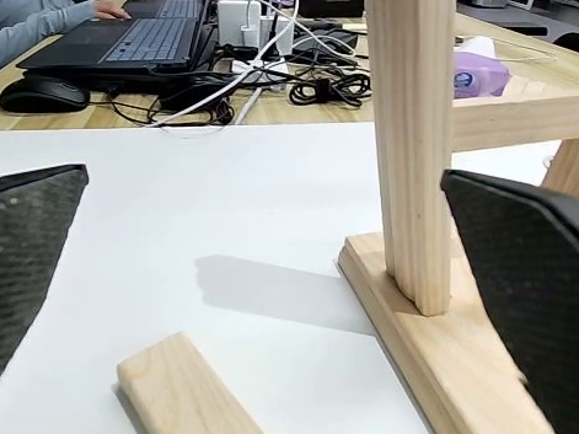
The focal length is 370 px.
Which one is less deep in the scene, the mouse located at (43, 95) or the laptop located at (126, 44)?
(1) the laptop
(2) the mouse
(2) the mouse

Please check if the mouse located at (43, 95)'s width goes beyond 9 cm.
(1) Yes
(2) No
(2) No

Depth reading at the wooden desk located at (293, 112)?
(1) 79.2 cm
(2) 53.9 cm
(2) 53.9 cm

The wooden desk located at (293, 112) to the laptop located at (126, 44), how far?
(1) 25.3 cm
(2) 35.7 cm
(2) 35.7 cm

